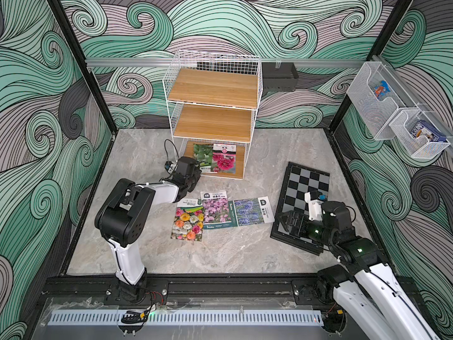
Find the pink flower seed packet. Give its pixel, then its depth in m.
(219, 212), 0.928 m
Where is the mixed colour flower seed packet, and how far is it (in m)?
(187, 225), 0.896 m
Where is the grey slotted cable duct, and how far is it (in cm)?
(284, 317), 71.2 cm
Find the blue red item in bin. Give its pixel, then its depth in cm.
(380, 90), 85.0 cm
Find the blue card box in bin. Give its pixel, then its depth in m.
(421, 128), 0.682 m
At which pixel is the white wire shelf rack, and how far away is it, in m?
(213, 98), 0.750 m
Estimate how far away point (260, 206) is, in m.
0.949
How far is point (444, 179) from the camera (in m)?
0.675
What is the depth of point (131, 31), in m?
0.876
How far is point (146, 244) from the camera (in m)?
0.853
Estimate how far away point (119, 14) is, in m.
0.841
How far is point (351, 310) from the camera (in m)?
0.587
